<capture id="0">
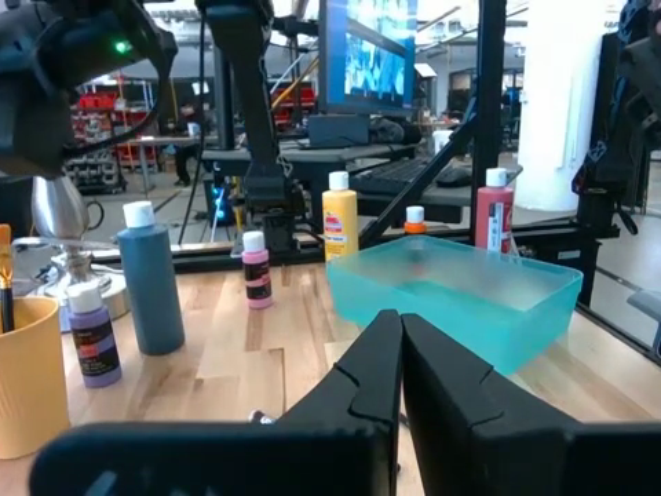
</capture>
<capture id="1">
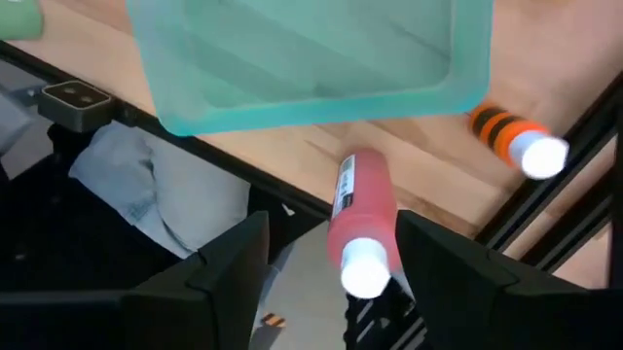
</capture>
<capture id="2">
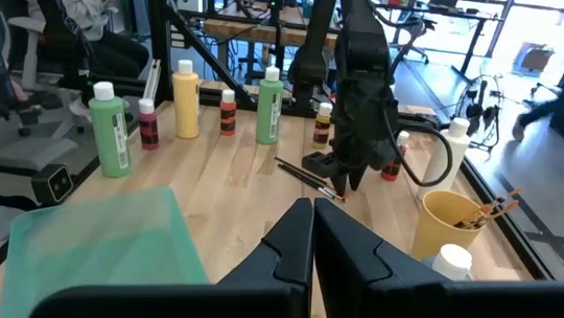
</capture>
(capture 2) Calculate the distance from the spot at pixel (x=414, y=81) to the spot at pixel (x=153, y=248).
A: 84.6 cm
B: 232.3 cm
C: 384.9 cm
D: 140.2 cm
C
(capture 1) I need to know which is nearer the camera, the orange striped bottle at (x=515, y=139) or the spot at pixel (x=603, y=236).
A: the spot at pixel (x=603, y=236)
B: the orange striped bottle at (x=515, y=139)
B
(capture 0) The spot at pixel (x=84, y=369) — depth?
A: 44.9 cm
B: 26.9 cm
A
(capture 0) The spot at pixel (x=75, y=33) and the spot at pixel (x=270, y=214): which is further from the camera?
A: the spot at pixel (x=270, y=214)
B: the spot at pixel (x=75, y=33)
A
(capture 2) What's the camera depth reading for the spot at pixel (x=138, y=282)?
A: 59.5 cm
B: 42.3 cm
B
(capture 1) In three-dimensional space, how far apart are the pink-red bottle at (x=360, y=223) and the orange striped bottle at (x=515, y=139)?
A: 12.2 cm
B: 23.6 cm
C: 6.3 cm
A
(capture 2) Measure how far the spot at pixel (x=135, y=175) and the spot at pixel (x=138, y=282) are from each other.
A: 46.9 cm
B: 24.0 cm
B
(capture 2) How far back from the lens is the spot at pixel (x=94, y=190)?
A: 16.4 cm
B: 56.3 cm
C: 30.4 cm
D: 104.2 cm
B
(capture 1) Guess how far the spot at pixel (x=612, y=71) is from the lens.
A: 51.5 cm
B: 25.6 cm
B
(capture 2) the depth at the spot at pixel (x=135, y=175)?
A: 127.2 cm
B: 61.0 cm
B
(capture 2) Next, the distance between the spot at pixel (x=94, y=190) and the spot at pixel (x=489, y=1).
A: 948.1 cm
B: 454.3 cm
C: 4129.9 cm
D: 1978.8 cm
B
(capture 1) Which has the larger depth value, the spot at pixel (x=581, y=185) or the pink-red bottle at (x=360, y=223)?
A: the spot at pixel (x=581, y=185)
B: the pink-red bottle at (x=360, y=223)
A
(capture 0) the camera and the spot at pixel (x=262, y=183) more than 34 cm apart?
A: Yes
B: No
A
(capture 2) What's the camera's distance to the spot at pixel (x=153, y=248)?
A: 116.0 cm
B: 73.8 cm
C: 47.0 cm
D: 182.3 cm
C
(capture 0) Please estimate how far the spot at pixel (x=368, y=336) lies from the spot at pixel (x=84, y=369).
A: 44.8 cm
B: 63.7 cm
A
